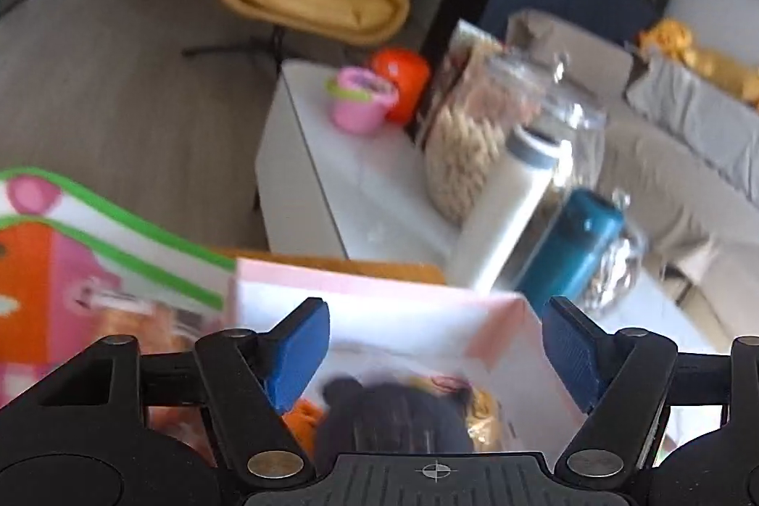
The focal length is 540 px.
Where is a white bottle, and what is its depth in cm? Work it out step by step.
Position in the image: (509, 205)
Edge pixels: (477, 197), (528, 223)
Apparent size = √((528 - 477)² + (223 - 197)²) = 57 px
Physical size ≈ 6.6 cm
Depth = focal length × physical size / apparent size = 540 × 6.6 / 57 = 62.5 cm
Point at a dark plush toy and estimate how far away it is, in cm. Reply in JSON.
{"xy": [386, 422], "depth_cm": 18.9}
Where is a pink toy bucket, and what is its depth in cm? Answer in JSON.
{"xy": [361, 100], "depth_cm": 93.4}
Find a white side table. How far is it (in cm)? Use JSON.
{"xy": [354, 191], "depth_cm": 80.1}
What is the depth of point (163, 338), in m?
0.250
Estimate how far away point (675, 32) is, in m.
2.352
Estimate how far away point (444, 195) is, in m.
0.810
